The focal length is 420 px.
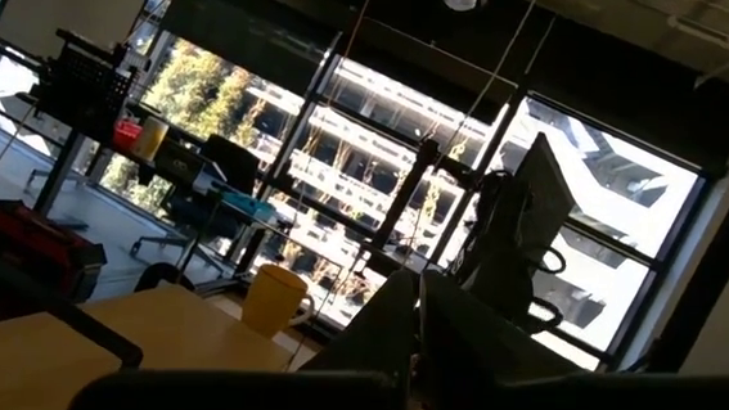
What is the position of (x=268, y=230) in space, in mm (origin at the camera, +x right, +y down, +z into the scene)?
(-539, 145, 2344)

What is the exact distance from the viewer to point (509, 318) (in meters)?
0.385

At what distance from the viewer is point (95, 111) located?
215.6 cm

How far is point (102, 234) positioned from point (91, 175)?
3.117 ft

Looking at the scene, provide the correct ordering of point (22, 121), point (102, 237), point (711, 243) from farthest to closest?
point (22, 121)
point (102, 237)
point (711, 243)

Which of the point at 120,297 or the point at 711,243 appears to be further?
the point at 711,243

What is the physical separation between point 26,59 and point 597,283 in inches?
185.01

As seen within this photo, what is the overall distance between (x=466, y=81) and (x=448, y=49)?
0.288m

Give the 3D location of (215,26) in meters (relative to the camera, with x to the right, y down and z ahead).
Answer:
(-1.261, -1.512, 3.560)

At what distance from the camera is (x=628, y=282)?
122.34 inches

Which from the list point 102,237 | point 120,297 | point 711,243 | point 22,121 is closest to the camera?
point 120,297

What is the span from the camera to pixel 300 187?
11.261 feet

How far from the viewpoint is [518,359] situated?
61mm

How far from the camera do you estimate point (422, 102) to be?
10.834 feet

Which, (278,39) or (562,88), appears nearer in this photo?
(562,88)

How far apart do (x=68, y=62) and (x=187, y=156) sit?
2.512 feet

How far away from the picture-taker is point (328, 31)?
3.415m

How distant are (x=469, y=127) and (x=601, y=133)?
993 mm

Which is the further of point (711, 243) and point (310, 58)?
point (310, 58)

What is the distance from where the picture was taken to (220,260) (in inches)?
132.48

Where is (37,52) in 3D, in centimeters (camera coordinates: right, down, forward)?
(-248.7, -116.5, 321.7)

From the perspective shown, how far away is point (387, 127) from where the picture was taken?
3345mm

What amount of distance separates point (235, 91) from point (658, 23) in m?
3.169
